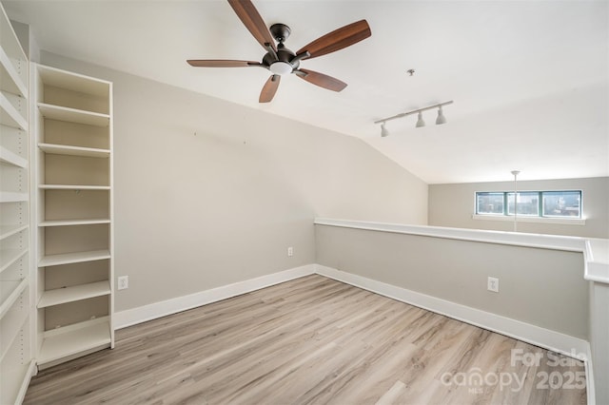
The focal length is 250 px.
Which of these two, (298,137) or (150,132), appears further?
(298,137)

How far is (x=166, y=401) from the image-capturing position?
149 centimetres

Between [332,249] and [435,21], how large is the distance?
2.80 meters

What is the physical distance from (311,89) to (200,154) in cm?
140

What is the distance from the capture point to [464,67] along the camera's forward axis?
7.16ft

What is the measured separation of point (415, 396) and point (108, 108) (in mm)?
3200

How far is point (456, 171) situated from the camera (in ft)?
17.2

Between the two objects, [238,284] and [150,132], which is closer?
[150,132]

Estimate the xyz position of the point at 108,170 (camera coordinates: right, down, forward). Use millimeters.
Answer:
(-1736, -282, 2219)

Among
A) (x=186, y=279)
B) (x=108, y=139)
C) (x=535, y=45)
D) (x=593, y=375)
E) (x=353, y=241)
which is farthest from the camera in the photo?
(x=353, y=241)

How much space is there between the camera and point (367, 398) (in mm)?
1500

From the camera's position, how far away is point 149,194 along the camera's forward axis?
245cm

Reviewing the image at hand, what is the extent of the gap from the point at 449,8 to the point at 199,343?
117 inches

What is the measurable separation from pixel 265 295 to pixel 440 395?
200cm

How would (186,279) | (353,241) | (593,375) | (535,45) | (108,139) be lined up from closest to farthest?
(593,375)
(535,45)
(108,139)
(186,279)
(353,241)

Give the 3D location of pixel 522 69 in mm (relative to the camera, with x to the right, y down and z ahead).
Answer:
(1924, -1169, 2213)

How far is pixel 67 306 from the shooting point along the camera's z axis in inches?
81.6

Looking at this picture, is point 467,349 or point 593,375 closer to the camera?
point 593,375

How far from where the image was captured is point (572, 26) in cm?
166

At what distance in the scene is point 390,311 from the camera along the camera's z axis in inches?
103

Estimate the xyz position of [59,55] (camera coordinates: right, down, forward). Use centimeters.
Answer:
(-202, -121, 207)

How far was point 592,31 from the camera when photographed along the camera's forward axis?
5.61ft

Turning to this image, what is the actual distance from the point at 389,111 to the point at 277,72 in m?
2.07
